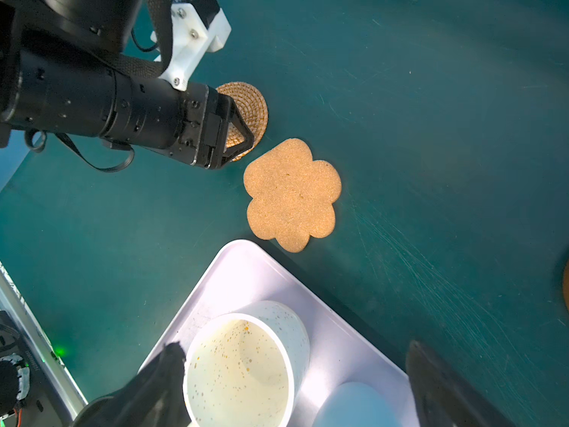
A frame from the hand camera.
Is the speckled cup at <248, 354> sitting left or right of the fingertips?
left
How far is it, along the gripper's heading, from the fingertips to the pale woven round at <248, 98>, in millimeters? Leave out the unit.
305
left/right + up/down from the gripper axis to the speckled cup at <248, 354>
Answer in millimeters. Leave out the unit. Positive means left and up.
43, -169
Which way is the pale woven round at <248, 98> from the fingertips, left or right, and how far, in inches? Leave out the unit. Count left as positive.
2.0
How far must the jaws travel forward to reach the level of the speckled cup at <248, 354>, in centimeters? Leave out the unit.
12.0
